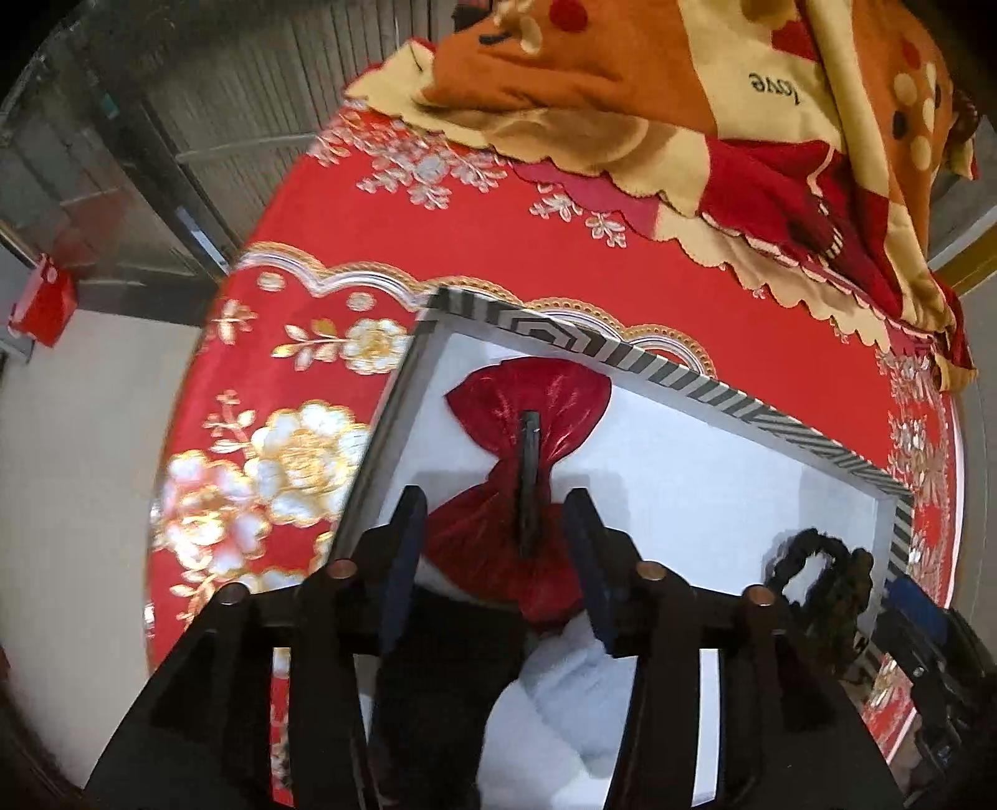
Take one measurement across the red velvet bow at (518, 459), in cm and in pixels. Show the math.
True size ≈ 9.6 cm
Edge pixels: (498, 601), (533, 357)
Apparent size = √((533 − 498)² + (601 − 357)²) = 246 px
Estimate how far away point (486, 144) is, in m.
0.205
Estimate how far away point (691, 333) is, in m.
0.185
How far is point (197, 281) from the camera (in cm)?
99.7
